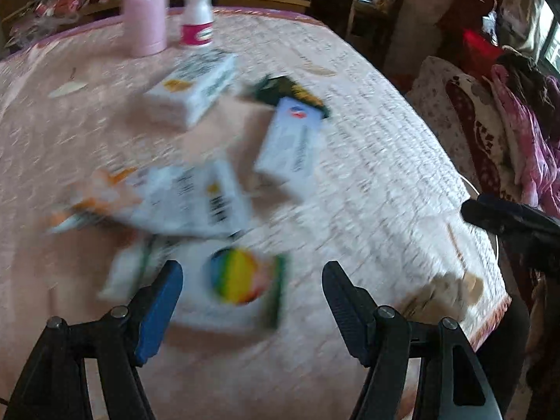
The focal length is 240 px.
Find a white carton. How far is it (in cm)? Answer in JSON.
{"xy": [284, 163], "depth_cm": 18.3}
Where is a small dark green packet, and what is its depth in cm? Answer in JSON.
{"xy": [271, 89], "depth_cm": 24.5}
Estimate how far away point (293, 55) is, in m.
0.352
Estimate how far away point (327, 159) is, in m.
0.223
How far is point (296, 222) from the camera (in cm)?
18.1
